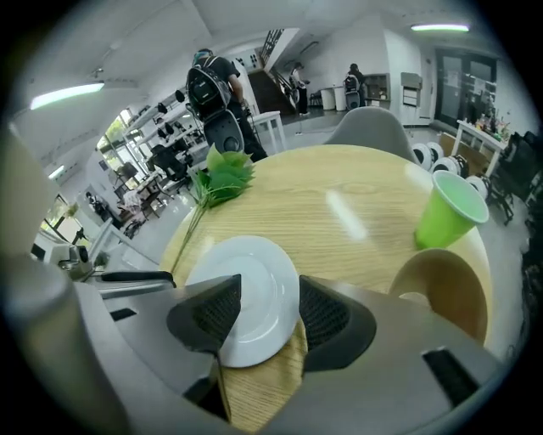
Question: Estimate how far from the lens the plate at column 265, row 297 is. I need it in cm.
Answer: 12.4 cm, roughly.

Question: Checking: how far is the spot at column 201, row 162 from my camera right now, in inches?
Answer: It's about 109.6 in away.

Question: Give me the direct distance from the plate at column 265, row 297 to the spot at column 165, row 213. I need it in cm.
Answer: I'd say 283.9 cm.

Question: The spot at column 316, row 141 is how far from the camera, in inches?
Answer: Its depth is about 88.2 in.

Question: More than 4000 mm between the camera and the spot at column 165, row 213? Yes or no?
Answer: No

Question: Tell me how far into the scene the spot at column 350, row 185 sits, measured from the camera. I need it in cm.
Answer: I'd estimate 20.4 cm.

